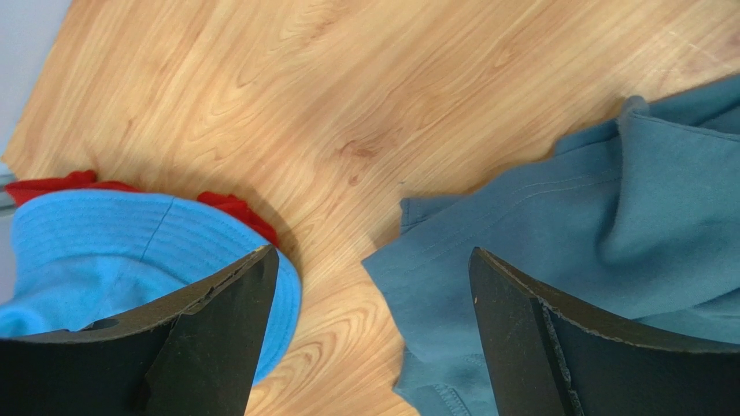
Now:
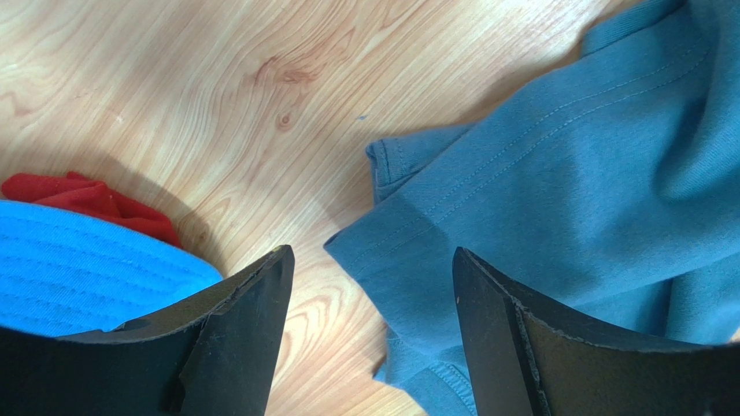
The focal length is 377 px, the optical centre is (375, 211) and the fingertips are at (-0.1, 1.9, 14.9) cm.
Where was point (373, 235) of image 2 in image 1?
[393, 258]
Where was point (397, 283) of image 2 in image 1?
[407, 299]
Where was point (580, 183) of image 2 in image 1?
[533, 239]
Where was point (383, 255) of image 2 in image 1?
[399, 276]
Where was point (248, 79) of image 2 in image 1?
[336, 152]
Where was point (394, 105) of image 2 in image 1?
[424, 176]
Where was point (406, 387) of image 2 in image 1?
[414, 401]
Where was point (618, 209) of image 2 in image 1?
[563, 265]
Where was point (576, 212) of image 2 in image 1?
[529, 260]
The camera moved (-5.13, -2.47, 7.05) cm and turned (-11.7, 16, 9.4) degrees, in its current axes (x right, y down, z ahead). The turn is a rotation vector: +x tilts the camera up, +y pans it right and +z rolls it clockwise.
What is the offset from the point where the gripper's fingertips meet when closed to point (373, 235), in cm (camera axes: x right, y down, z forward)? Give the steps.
Match in image 1: (393, 258)
Lens distortion: small
Without the rotation = (393, 258) rotated by (11.7, -16, -9.4) degrees = (288, 186)
Disparity in x = 288 - 373 = -85 px
Pixels from centre = 288 - 375 = -87 px
Depth = (focal length × move right - pixels from centre × move ahead) / disparity = (377 × (-5.13) - (-87) × 7.05) / (-85) = (-1934.01 - (-613.35)) / (-85) = -1320.66 / (-85) = 15.5 cm
Right of the camera = (x - centre x) × depth / focal length = (373 - 375) × 15.5 / 377 = -0.1 cm
Down from the camera = (y - centre y) × depth / focal length = (235 - 211) × 15.5 / 377 = 1.0 cm
From the fingertips = (right, down, depth) - fingertips = (-0.1, 1.0, 15.5) - (-0.1, 1.9, 14.9) = (0.0, -0.9, 0.6) cm
Would closing now pinch that exact spot? maybe
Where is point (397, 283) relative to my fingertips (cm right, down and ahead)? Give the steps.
Match in image 1: (407, 299)
Lens distortion: small
Without the rotation = (407, 299) rotated by (11.7, -16, -9.4) degrees = (309, 223)
Disparity in x = 309 - 397 = -88 px
Pixels from centre = 309 - 375 = -66 px
Depth = (focal length × move right - pixels from centre × move ahead) / disparity = (377 × (-5.13) - (-66) × 7.05) / (-88) = (-1934.01 - (-465.3)) / (-88) = -1468.71 / (-88) = 16.7 cm
Right of the camera = (x - centre x) × depth / focal length = (397 - 375) × 16.7 / 377 = 1.0 cm
Down from the camera = (y - centre y) × depth / focal length = (283 - 211) × 16.7 / 377 = 3.2 cm
From the fingertips = (right, down, depth) - fingertips = (1.0, 3.2, 16.7) - (-0.1, 1.9, 14.9) = (1.1, 1.3, 1.8) cm
Would closing now pinch that exact spot? no
